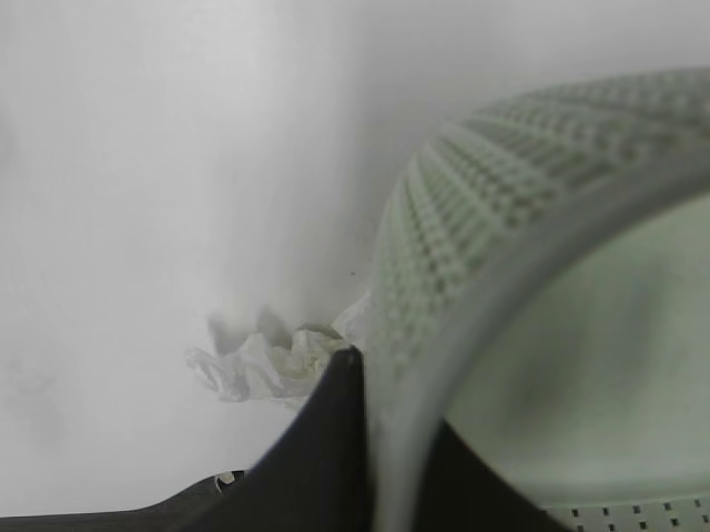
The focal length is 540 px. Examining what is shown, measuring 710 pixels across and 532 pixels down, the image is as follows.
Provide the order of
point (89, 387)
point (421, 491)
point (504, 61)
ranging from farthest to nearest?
point (89, 387), point (504, 61), point (421, 491)

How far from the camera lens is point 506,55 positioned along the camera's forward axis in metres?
0.20

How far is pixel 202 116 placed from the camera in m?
0.21

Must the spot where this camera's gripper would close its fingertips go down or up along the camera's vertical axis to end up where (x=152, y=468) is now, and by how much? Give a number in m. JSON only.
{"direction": "down", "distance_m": 0.079}

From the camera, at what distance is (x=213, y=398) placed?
26.2cm

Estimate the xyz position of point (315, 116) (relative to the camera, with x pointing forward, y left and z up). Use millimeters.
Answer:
(209, 16, 51)

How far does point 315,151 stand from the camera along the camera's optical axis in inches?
8.44

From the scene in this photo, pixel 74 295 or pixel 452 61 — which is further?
pixel 74 295

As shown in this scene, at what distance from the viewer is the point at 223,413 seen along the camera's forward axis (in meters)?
0.27

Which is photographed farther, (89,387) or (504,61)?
(89,387)

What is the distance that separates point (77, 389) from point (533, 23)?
0.25 metres

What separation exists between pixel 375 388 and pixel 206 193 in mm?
145

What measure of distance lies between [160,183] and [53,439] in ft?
0.49

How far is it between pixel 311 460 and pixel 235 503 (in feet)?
0.04

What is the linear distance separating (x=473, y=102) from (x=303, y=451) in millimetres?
163

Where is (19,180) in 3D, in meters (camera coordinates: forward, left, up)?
(0.218, 0.134, 0.028)

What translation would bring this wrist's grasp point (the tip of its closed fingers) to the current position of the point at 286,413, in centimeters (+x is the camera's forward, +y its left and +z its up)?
(14.6, 3.7, -4.7)

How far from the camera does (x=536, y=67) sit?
202 mm

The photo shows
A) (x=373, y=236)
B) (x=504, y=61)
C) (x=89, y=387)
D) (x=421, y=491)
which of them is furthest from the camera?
(x=89, y=387)

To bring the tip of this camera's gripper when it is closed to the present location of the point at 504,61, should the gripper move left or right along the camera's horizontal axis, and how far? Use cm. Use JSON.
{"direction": "right", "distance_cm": 5.2}

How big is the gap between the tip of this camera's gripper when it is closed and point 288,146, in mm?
122

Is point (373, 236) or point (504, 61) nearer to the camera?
point (504, 61)

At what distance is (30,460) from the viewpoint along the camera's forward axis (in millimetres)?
277

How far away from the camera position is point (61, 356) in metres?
0.25

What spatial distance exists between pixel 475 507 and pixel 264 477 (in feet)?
0.09

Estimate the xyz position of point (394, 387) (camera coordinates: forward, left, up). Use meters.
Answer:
(0.097, -0.006, -0.024)

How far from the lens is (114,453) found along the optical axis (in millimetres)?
276
